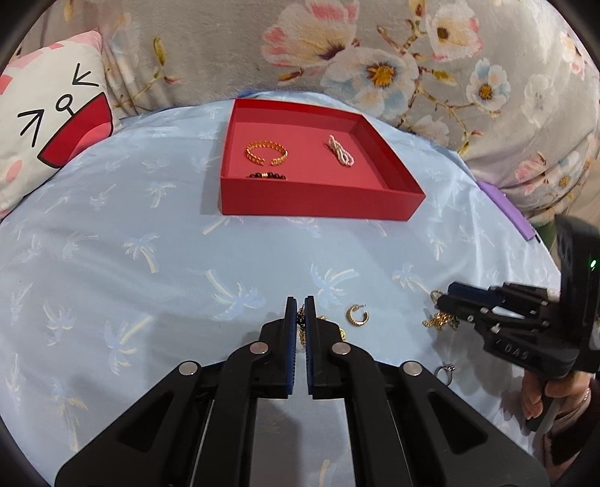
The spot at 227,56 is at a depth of 33.4cm.
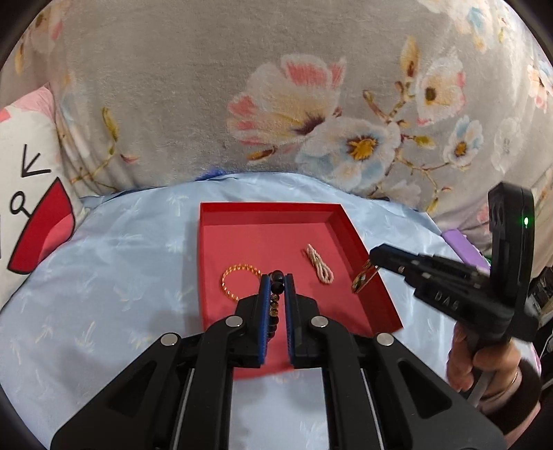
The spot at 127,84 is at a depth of 21.6cm.
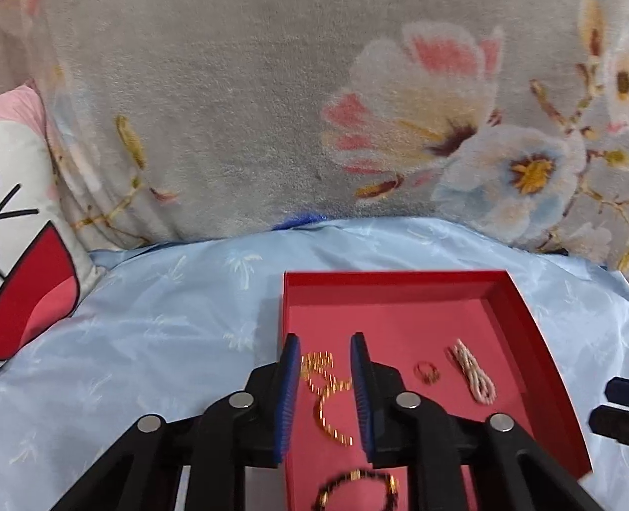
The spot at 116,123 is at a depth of 27.4cm.
